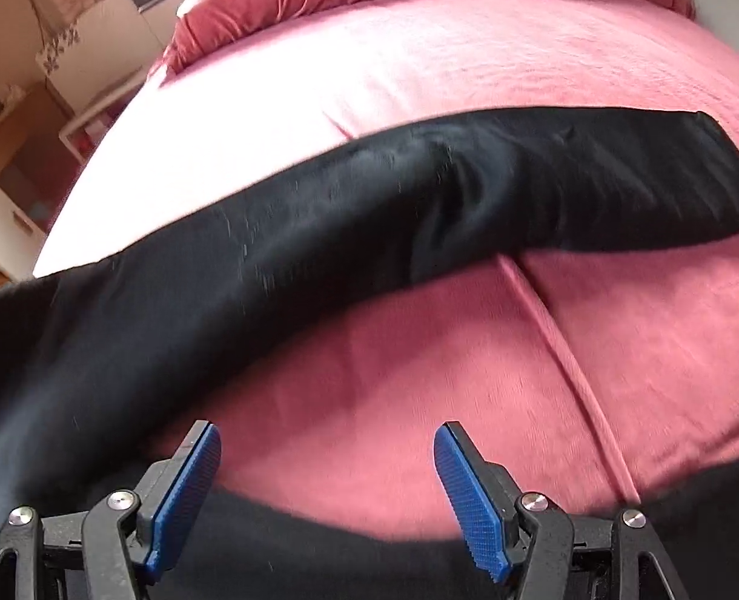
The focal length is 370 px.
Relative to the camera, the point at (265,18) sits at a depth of 671 mm.
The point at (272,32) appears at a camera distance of 657 mm.
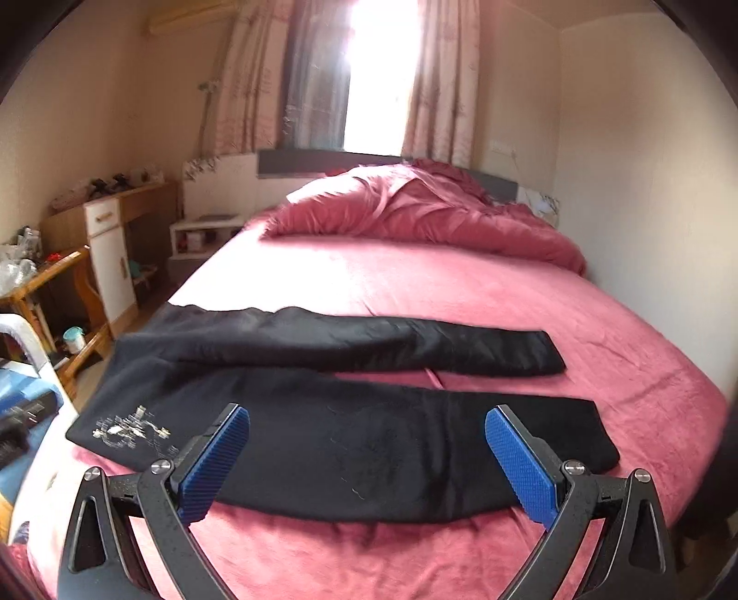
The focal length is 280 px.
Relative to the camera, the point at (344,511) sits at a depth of 236 mm.
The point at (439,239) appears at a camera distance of 1144 mm.
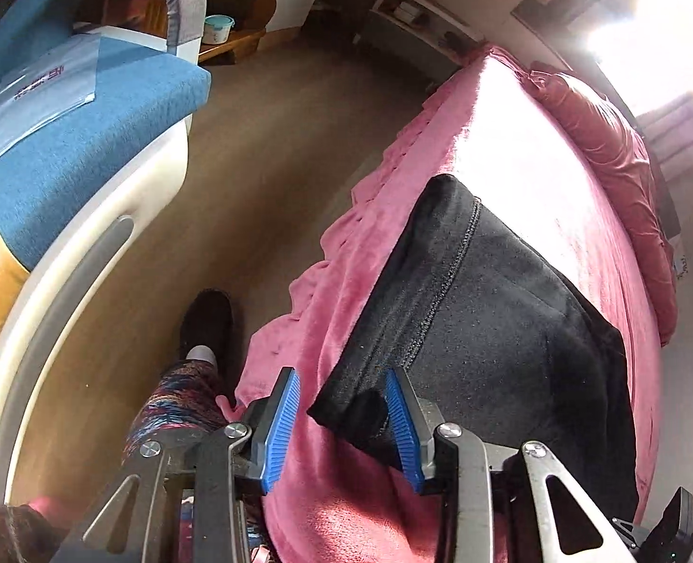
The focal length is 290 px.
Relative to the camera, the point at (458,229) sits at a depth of 185 mm.
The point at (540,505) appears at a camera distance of 40 mm.
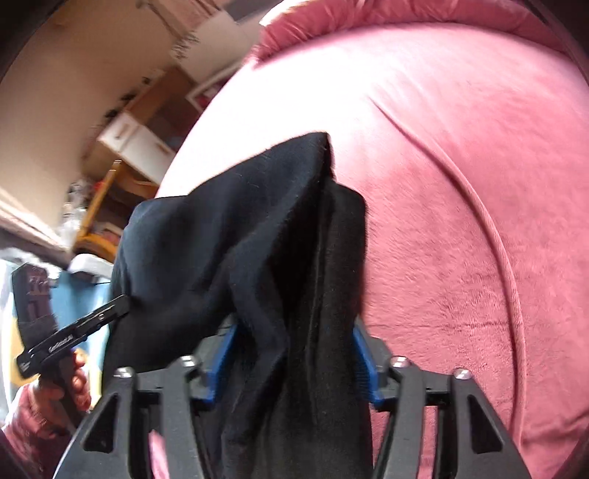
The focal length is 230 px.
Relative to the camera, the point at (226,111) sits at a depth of 417 mm.
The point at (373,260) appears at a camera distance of 138 mm.
